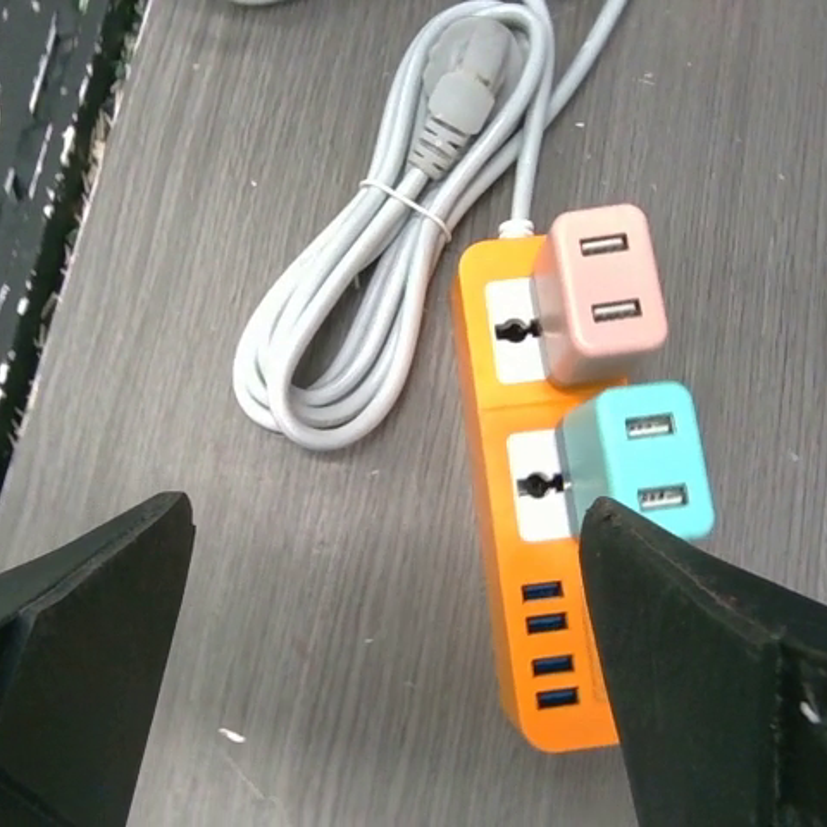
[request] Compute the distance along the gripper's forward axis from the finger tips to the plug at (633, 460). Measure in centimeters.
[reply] 2.8 cm along the approach axis.
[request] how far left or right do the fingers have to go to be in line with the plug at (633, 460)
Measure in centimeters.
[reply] Just about 6.2 cm to the right.
